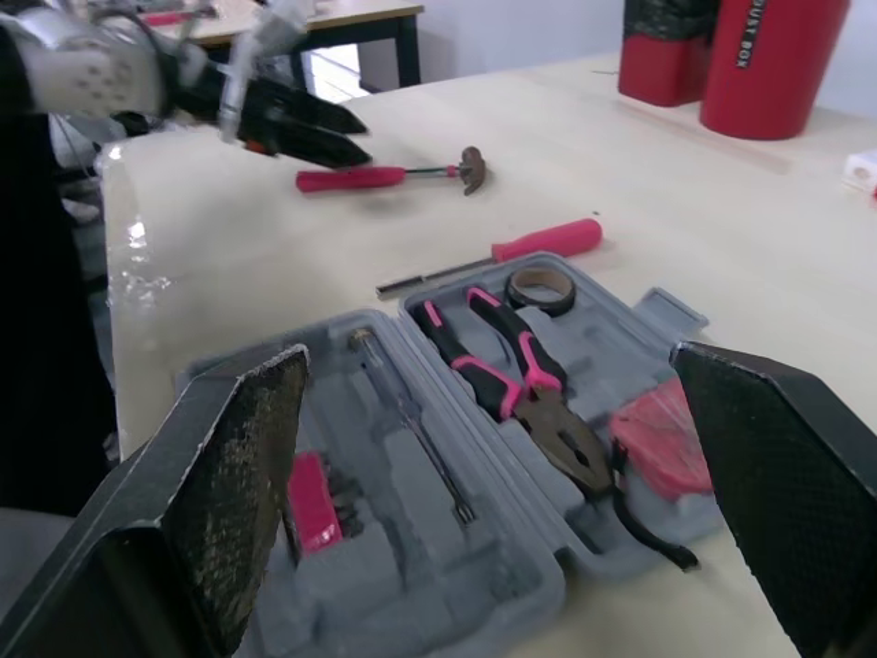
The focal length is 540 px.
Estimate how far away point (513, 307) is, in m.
0.34
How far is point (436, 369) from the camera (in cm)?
27.8
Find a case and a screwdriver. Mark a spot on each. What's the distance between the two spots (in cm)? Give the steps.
Case: pixel (421, 583), depth ≈ 19.8 cm
Screwdriver: pixel (570, 239), depth ≈ 39.0 cm
Gap in the image plane ≈ 18.9 cm
Depth gap = 39.0 − 19.8 = 19.2 cm
Straight-line distance = √(gap in the image plane² + depth gap²) = √(18.9² + 19.2²) = 26.9 cm
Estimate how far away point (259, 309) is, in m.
0.36
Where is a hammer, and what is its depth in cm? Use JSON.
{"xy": [470, 170], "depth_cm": 50.4}
